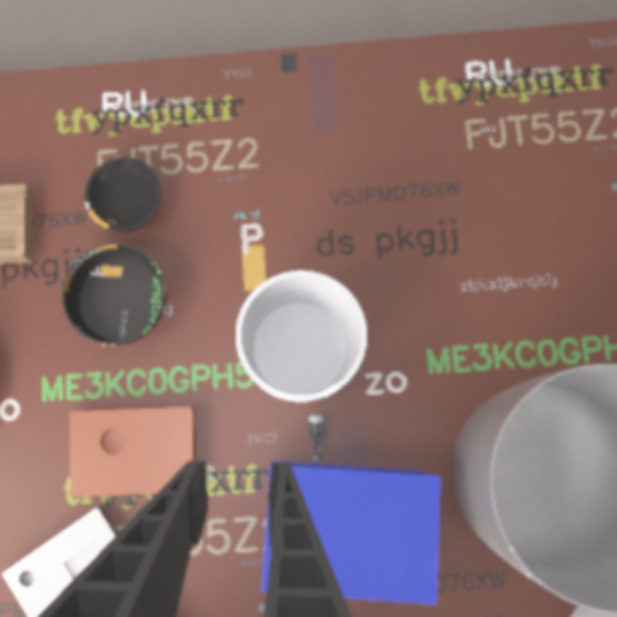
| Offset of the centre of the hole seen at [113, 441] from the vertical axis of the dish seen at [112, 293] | 9.4 centimetres |
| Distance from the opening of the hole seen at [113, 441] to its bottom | 0.5 centimetres |
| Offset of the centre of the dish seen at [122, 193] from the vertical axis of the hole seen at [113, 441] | 16.5 centimetres |
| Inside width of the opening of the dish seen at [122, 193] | 4.7 centimetres |
